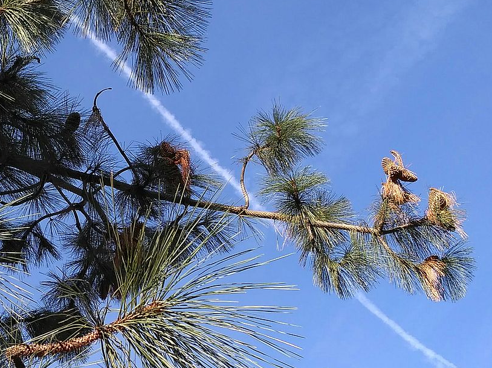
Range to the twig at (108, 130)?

2.62 metres

